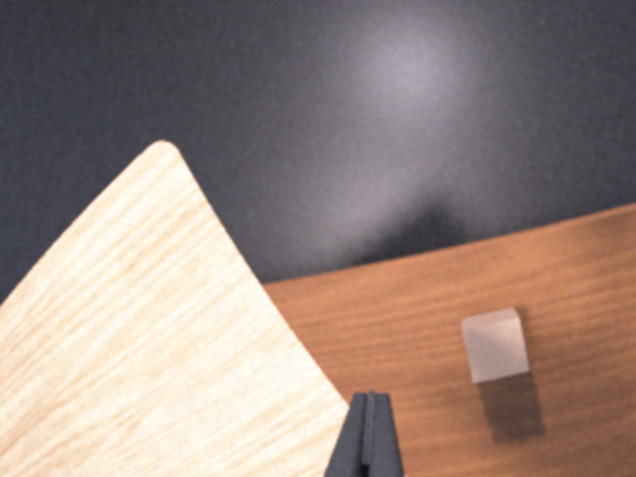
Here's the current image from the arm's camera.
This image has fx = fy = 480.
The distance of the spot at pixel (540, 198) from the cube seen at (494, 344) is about 0.808 m.
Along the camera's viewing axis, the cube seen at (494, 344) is 0.220 m out.
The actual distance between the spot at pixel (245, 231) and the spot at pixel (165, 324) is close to 0.813 m.
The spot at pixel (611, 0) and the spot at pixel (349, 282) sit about 1.028 m from each other.
